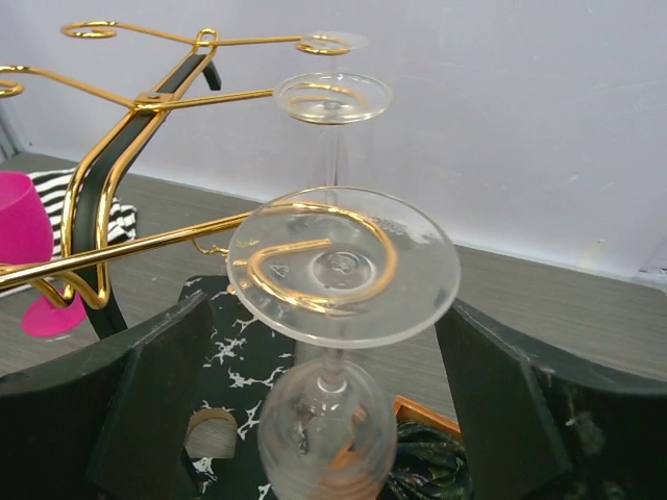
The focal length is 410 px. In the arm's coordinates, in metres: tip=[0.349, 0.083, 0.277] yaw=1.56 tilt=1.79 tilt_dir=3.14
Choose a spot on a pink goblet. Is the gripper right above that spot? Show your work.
Pink goblet: pixel (26, 233)
Where the gripper would land: (321, 303)
Error right in the image ~ -0.282 m
Error up in the image ~ 0.208 m
Image right, in the arm's axes = (cos(yaw), sin(yaw)) = (cos(1.56), sin(1.56)) = (0.011, 1.000)
Image up, in the arm's axes = (-sin(yaw), cos(yaw)) = (-1.000, 0.011)
Move = error right * image right + error up * image up = -0.282 * (0.011, 1.000) + 0.208 * (-1.000, 0.011) = (-0.211, -0.280) m
New position = tip + move = (0.349, 0.083) + (-0.211, -0.280) = (0.138, -0.197) m
Length of the move = sqrt((-0.211)**2 + (-0.280)**2) = 0.351 m
Lined up (within 0.02 m)? 0.351 >= 0.02, so no
